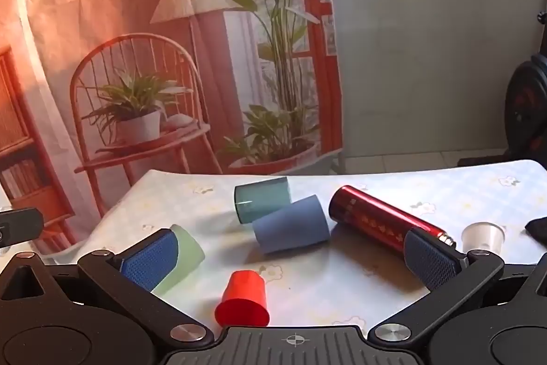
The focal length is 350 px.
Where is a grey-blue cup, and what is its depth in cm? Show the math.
Position in the image: (300, 223)
Edges: (256, 239), (325, 216)
Apparent size = √((325 - 256)² + (239 - 216)²) = 73 px
True size ≈ 10.7 cm
Depth = focal length × true size / apparent size = 350 × 10.7 / 73 = 51.3 cm
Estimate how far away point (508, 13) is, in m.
1.278
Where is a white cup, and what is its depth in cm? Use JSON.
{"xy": [487, 236], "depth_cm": 40.2}
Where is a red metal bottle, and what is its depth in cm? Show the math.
Position in the image: (352, 207)
Edges: (383, 244), (399, 209)
Apparent size = √((399 - 383)² + (244 - 209)²) = 38 px
True size ≈ 5.5 cm
Depth = focal length × true size / apparent size = 350 × 5.5 / 38 = 50.7 cm
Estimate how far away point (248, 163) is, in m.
1.246
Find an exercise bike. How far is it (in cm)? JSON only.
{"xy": [546, 125], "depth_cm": 103.4}
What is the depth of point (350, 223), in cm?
51.9
